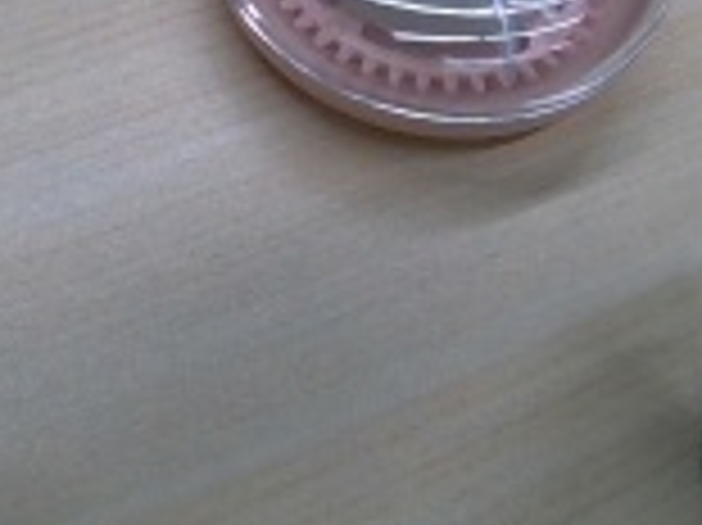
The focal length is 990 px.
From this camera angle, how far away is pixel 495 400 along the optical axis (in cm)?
10.3

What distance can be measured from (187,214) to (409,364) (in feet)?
0.09

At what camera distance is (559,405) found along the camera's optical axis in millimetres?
105

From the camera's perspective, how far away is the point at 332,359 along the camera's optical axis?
10.2 centimetres

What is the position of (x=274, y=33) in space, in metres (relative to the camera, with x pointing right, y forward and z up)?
(-0.009, 0.110, 0.026)

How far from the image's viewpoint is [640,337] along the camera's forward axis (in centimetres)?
10.9

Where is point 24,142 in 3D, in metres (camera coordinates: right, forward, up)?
(-0.036, 0.106, 0.013)

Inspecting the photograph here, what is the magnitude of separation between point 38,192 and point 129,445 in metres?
0.03

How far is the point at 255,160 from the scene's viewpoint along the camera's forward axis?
0.11m

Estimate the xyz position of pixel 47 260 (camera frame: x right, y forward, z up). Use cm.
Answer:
(-3.2, 10.1, 0.0)

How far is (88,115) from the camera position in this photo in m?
0.11

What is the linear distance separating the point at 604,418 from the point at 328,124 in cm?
4.2

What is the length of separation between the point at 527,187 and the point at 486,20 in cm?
2.0

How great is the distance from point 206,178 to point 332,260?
0.054ft

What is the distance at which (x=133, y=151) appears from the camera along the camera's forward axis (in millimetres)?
107

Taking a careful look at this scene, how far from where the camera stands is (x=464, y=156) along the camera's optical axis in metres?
0.11

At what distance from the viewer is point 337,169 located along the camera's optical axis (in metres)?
0.11

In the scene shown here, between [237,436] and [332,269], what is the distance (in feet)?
0.07
